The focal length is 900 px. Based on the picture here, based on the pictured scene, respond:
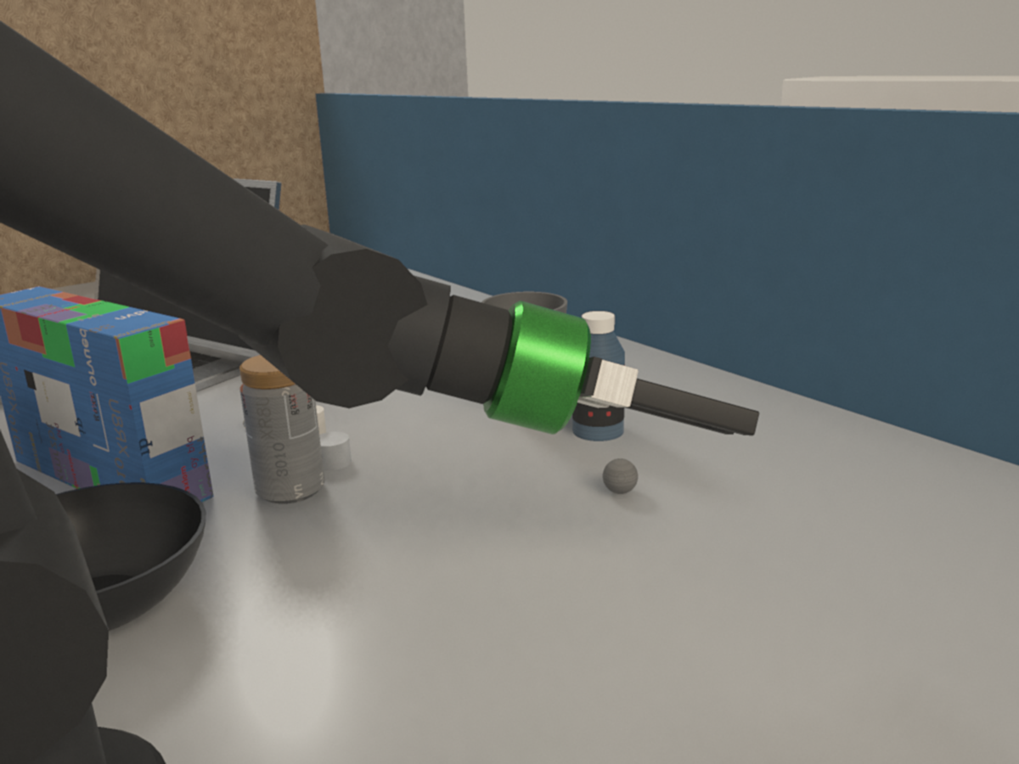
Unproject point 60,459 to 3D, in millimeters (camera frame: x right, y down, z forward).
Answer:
(-402, 70, 802)

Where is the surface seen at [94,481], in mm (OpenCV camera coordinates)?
(-359, 86, 775)

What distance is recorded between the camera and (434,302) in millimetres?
533

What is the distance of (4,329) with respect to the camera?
2.593ft

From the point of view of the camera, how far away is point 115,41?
1.500 metres

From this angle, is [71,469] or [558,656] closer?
[558,656]

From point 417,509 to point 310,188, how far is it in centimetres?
118.0

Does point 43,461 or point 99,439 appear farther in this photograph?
point 43,461

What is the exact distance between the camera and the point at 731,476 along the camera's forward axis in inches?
30.70

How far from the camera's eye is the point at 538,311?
1.812ft

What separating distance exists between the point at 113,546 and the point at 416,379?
30.4 centimetres

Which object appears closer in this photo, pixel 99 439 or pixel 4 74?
pixel 4 74

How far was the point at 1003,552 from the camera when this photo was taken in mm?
651

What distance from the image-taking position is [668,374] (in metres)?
1.028

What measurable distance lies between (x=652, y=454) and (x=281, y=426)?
334 millimetres

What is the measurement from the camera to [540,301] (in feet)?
3.109

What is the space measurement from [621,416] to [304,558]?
1.105 ft

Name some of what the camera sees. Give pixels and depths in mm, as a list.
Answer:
- ball (620, 476): 740 mm
